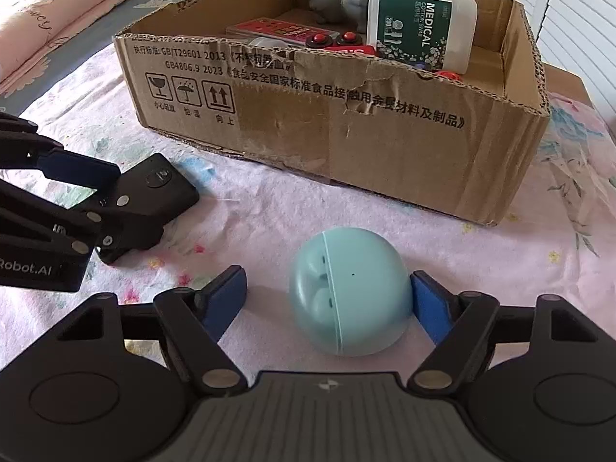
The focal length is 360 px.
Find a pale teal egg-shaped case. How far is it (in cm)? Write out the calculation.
Pixel: (350, 292)
Edges: (288, 291), (412, 291)
Apparent size = 412 - 288 = 124 px
Actual size ~ 4.5 cm
Depth = focal length * actual size / apparent size = 360 * 4.5 / 124 = 13.1 cm
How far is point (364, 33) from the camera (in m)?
0.324
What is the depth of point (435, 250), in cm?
17.4
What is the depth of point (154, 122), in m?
0.228
